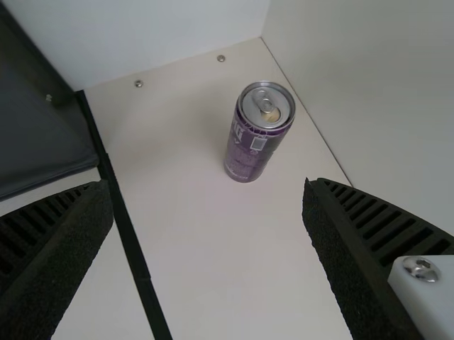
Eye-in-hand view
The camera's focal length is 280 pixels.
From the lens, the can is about 254 mm away.
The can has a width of 51 mm.
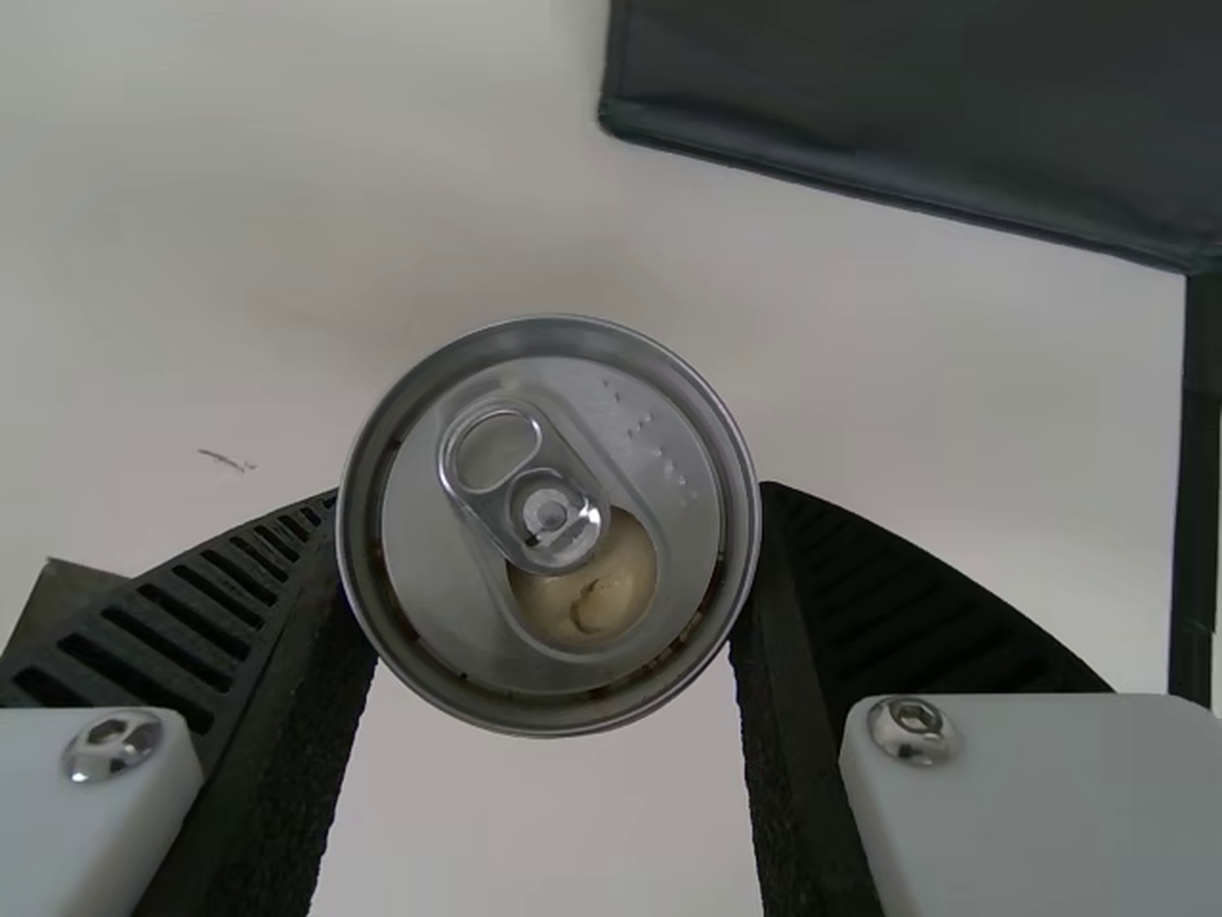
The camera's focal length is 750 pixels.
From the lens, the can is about 95 mm away.
